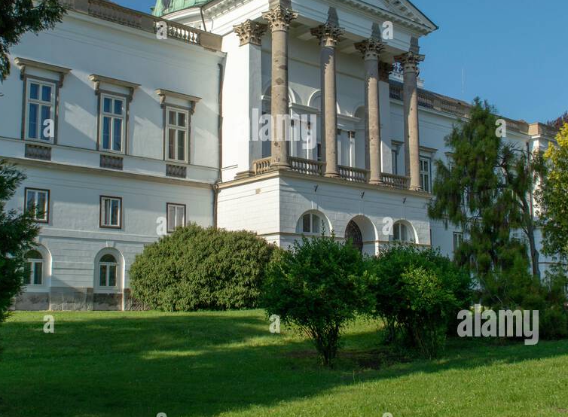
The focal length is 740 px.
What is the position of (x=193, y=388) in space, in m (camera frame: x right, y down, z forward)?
(-1.51, 2.99, 12.49)

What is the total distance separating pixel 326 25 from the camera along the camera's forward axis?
34.8 meters

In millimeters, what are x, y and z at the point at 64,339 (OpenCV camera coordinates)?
(-5430, 3219, 18356)

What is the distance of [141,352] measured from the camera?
1709cm

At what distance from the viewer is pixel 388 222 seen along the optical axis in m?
35.9

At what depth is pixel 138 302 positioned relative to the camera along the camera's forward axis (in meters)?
29.9

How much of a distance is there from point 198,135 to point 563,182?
1615 cm

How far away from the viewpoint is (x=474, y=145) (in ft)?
73.9

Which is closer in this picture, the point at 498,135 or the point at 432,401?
the point at 432,401

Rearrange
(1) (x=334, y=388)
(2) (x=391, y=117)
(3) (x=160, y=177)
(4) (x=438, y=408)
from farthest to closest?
(2) (x=391, y=117)
(3) (x=160, y=177)
(1) (x=334, y=388)
(4) (x=438, y=408)

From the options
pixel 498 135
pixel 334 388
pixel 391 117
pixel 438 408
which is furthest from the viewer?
pixel 391 117

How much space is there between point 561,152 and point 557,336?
30.8 ft

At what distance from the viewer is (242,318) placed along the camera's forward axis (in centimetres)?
2302

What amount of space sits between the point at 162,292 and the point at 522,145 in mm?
32335

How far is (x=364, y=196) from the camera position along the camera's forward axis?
114ft

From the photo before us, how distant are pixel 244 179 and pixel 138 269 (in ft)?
20.4

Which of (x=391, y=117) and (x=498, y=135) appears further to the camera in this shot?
(x=391, y=117)

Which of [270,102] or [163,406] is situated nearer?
[163,406]

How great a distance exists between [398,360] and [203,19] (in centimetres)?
2559

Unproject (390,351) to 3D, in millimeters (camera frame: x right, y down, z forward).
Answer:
(2382, 3182, 16721)

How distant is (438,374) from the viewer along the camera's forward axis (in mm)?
13703

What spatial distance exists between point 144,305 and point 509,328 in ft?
51.1

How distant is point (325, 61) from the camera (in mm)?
34942
